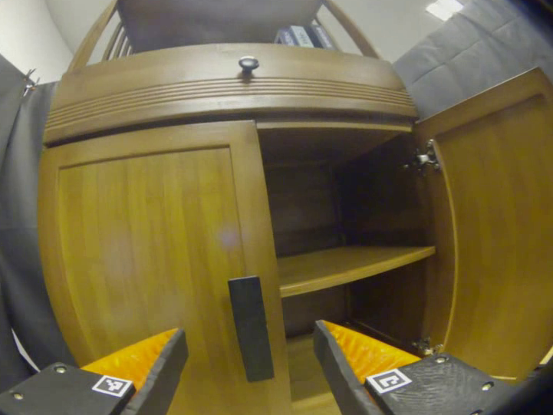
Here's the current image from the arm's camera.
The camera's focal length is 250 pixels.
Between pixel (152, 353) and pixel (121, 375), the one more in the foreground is pixel (121, 375).
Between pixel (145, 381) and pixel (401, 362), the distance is 0.113 m.
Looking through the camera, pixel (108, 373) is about 0.062 m away.
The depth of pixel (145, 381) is 0.065 m.
